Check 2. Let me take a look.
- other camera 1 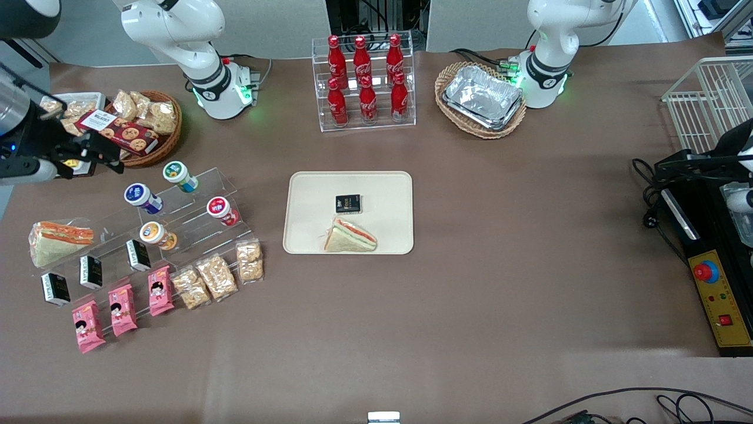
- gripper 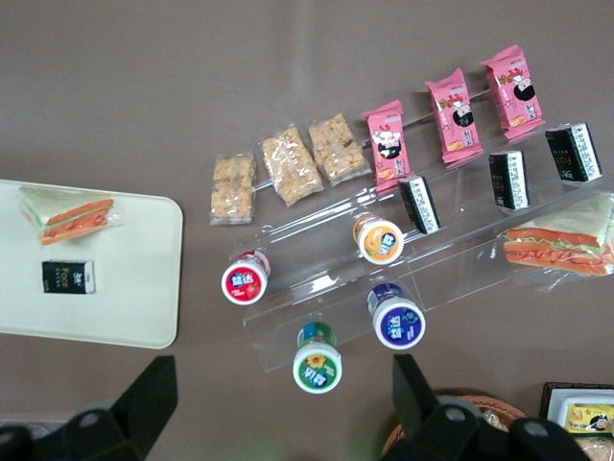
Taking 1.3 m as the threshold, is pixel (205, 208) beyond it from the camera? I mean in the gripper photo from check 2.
No

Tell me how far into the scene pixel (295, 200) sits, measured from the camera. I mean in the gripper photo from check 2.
0.569 m

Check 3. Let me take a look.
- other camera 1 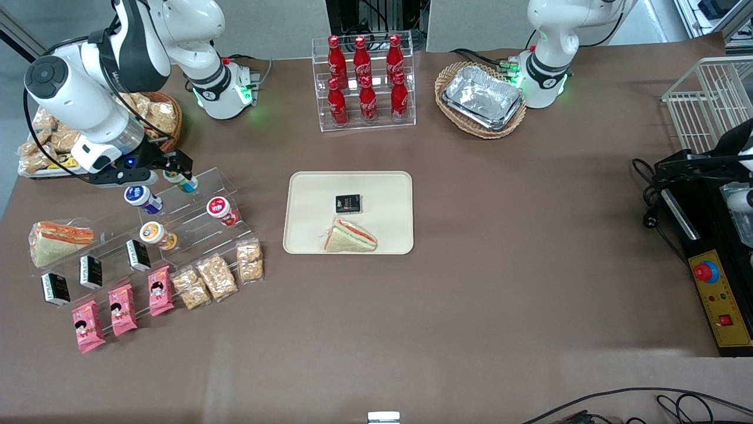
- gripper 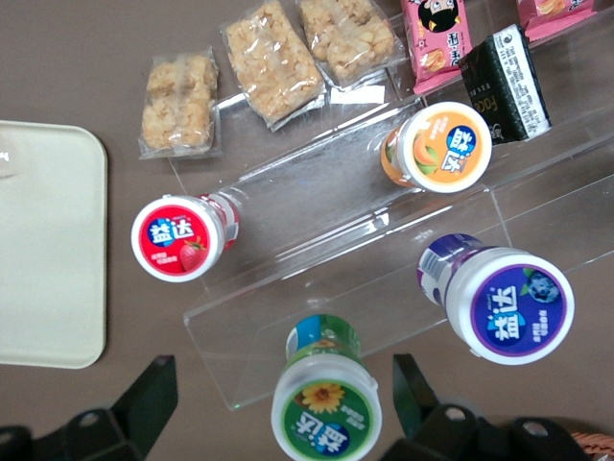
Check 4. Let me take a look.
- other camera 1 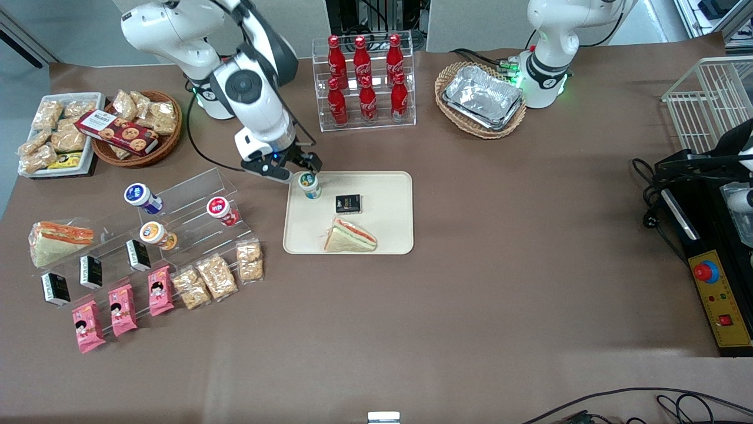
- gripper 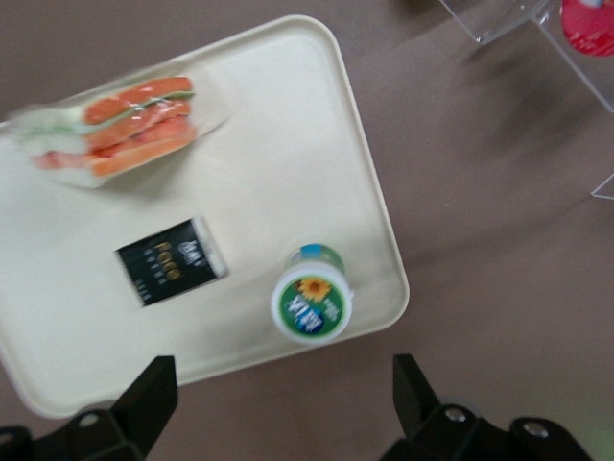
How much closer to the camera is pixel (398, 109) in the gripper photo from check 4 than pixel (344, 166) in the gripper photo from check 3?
0.084 m

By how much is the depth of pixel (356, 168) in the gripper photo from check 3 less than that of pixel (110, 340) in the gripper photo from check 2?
0.263 m

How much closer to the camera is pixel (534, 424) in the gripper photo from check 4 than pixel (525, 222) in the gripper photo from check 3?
0.307 m

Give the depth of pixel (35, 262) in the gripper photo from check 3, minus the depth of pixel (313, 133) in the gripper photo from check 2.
-0.167 m

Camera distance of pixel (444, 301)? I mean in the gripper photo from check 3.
0.192 m

